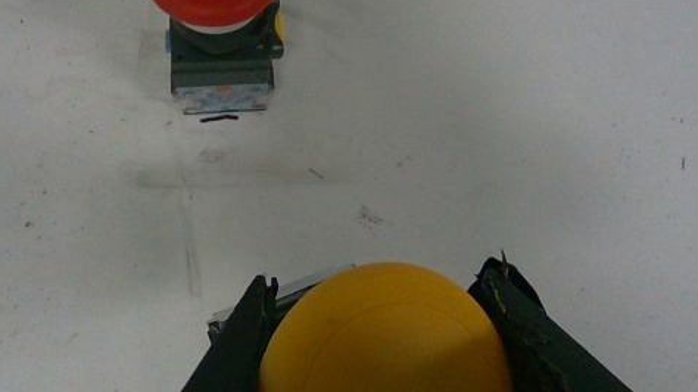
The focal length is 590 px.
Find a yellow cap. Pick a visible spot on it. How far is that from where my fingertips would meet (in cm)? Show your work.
Where the fingertips would meet: pixel (350, 283), depth ≈ 10.0 cm
Yellow cap: pixel (386, 391), depth ≈ 7.5 cm
Forward = object depth − fingertip depth = 7.5 − 10.0 = -2.5 cm
Right of the fingertips ≈ 0.3 cm
Down from the fingertips ≈ 0.8 cm
Straight-line distance = √(forward² + right² + down²) = √((-2.5)² + 0.3² + 0.8²) = 2.6 cm
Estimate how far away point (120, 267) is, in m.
0.20
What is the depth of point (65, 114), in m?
0.22
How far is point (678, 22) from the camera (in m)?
0.26
